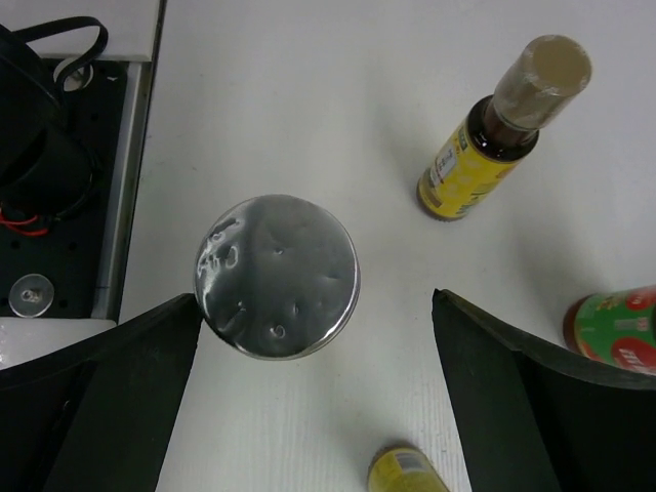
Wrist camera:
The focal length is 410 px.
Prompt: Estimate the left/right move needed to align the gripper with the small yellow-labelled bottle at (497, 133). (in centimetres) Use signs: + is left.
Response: -8.4

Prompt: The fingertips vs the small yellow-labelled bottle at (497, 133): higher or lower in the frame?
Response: lower

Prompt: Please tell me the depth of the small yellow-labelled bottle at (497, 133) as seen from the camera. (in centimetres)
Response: 18.9

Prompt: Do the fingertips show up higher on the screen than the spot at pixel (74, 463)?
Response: yes

